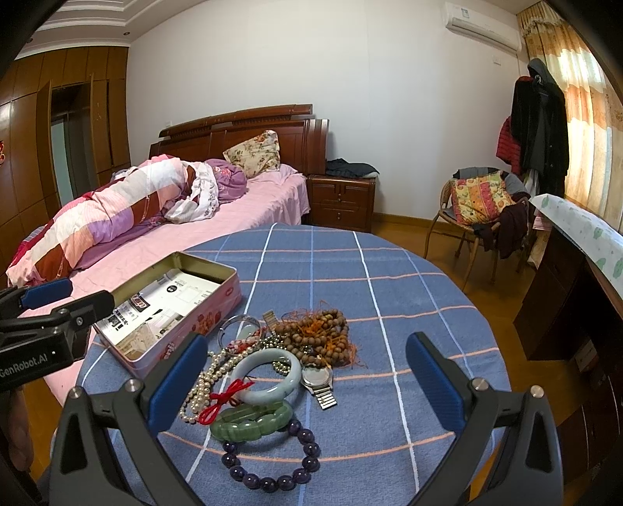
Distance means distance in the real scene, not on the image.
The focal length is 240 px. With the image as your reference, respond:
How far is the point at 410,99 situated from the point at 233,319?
2143 millimetres

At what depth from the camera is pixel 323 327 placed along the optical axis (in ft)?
0.865

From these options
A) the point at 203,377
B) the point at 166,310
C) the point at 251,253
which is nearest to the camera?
the point at 203,377

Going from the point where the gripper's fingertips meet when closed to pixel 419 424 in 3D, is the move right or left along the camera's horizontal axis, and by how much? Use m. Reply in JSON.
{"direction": "right", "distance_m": 0.106}

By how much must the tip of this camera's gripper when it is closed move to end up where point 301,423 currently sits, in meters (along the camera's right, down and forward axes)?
(-0.003, 0.102, 0.047)

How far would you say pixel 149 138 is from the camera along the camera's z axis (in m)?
2.169

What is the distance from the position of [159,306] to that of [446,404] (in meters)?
0.361

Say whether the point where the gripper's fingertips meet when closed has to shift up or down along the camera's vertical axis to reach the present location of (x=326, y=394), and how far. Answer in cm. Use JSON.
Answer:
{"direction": "down", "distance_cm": 8.7}

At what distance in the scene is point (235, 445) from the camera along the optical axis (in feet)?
0.513

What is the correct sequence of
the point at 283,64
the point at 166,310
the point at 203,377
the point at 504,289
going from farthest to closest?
the point at 283,64 > the point at 504,289 > the point at 166,310 > the point at 203,377

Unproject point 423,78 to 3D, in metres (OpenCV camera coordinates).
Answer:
(1.014, -1.587, 1.361)

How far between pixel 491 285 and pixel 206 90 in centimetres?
301.9

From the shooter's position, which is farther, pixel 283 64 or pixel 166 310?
pixel 283 64

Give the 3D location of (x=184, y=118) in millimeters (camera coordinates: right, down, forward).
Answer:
(-1290, -1596, 1977)

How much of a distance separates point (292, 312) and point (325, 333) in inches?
2.78

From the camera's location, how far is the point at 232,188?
126.8 centimetres

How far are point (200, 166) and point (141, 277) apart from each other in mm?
1137

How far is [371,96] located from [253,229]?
6.027 feet

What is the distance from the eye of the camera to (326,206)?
1.795 m

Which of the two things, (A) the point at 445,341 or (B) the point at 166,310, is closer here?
(A) the point at 445,341

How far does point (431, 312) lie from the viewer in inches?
11.45

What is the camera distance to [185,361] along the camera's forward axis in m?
0.082

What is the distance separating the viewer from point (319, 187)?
173.6 centimetres

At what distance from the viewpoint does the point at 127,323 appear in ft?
0.866

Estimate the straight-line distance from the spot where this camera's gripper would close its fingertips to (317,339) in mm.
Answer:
127

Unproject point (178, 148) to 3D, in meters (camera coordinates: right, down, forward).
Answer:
(-1.294, -1.206, 1.998)

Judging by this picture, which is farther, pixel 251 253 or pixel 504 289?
pixel 504 289
